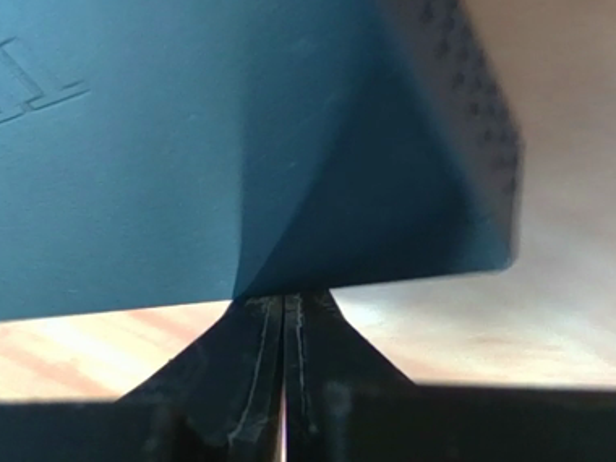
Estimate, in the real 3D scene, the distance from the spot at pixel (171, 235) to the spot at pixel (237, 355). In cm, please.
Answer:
About 2.6 cm.
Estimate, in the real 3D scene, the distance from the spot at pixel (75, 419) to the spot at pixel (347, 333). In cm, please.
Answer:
About 7.1 cm.
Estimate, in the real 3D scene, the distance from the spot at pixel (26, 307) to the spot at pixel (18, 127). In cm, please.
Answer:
About 5.6 cm.
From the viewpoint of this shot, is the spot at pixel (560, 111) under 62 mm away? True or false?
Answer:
False
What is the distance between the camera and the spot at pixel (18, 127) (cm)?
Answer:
Around 9.8 cm.
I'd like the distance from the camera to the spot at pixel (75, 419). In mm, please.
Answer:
33 mm or so.
